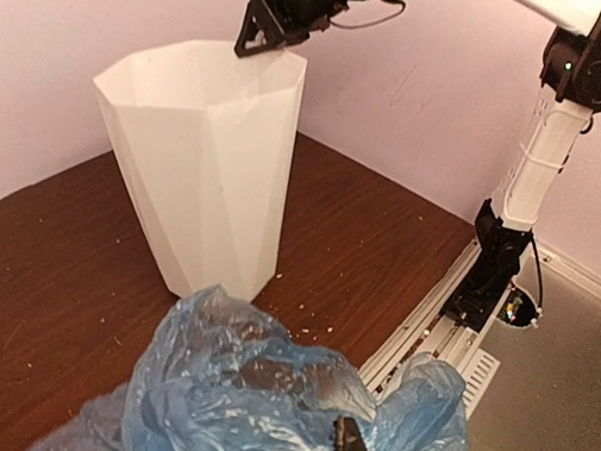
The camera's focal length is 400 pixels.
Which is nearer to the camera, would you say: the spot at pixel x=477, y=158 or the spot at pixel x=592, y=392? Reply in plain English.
It looks like the spot at pixel x=592, y=392 is nearer.
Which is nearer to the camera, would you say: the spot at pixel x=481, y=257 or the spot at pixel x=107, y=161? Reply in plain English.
It looks like the spot at pixel x=481, y=257 is nearer.
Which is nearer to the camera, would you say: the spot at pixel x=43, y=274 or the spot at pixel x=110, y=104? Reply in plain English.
It looks like the spot at pixel x=110, y=104 is nearer.
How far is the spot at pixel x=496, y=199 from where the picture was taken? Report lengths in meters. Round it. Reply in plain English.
About 0.51 m.
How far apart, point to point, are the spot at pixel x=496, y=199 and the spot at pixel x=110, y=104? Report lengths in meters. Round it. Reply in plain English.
Just about 0.49 m.
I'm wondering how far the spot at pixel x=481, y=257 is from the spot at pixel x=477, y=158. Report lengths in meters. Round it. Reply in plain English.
My estimate is 0.26 m.
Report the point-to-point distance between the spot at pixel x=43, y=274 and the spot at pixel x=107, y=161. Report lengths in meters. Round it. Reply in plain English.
My estimate is 0.33 m.
